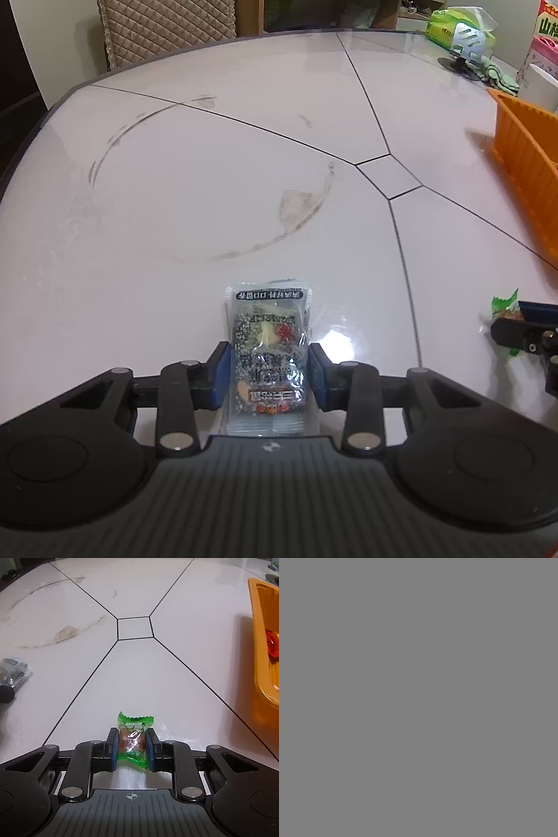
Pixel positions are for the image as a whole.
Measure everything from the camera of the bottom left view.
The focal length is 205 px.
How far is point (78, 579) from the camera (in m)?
0.376
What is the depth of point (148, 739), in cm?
11.9
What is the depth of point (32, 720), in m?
0.191
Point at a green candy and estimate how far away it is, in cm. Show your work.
Location: (134, 737)
Edges: (130, 761), (135, 717)
Size in pixels = √((135 − 130)² + (761 − 717)²) = 44 px
Actual size ≈ 3.2 cm
Depth = focal length × actual size / size in pixels = 205 × 3.2 / 44 = 14.9 cm
